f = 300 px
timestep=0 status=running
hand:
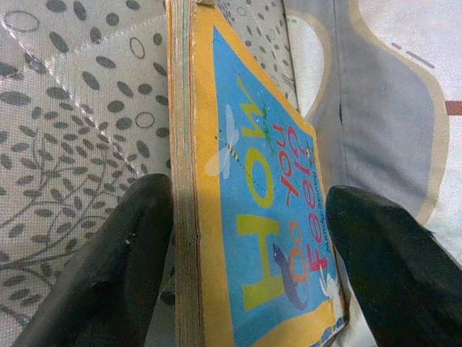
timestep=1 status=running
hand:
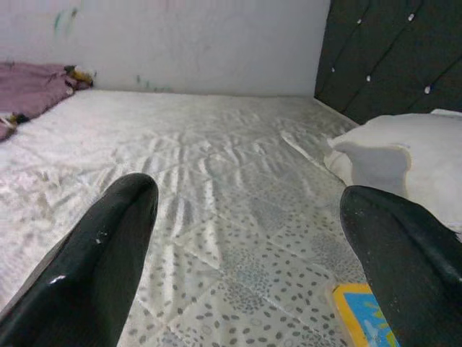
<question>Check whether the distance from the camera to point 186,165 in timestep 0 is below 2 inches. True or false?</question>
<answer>false</answer>
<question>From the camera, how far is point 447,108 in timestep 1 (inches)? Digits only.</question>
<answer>28.4</answer>
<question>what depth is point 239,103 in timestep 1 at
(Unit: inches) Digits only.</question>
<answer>49.7</answer>
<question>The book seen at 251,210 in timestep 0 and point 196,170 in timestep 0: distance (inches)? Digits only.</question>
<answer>1.5</answer>
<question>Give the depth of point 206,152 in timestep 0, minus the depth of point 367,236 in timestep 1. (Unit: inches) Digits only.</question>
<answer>0.8</answer>
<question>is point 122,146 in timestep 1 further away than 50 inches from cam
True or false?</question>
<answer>false</answer>
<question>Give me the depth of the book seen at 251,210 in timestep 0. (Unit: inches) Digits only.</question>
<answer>5.0</answer>
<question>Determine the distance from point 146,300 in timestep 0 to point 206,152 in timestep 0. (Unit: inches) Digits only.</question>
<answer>2.1</answer>
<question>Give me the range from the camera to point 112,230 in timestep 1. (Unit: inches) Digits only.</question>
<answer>2.6</answer>
